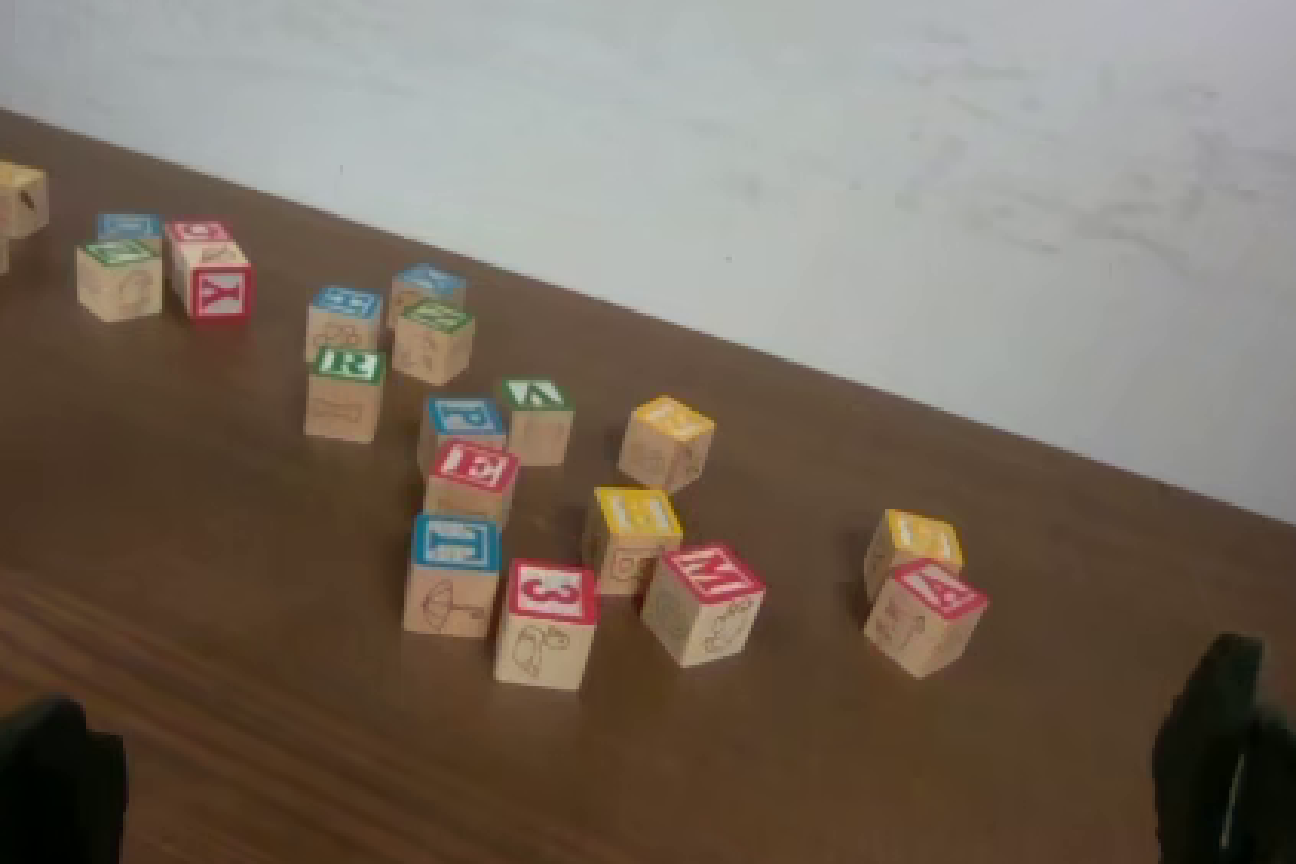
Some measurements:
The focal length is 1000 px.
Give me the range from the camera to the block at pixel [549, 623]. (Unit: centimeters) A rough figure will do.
approx. 33 centimeters
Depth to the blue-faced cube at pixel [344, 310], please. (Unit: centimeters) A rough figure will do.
approx. 49 centimeters
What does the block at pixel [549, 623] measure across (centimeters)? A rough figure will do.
approx. 3 centimeters
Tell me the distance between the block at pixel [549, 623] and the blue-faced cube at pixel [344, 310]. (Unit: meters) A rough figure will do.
approx. 0.22 meters
